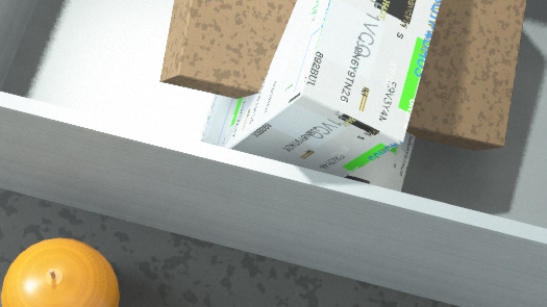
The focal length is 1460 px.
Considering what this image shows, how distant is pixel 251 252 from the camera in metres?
0.89

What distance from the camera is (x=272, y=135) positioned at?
80.1cm

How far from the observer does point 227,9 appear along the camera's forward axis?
32.27 inches

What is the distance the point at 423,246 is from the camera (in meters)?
0.81

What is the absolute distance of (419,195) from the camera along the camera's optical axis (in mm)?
907

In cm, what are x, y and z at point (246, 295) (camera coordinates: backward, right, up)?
(-88.1, -1.6, -8.5)

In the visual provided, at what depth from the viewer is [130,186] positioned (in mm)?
853

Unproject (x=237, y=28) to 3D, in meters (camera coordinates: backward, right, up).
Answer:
(-0.821, -0.020, 0.070)

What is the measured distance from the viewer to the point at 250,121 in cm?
81.4

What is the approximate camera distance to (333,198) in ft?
2.59
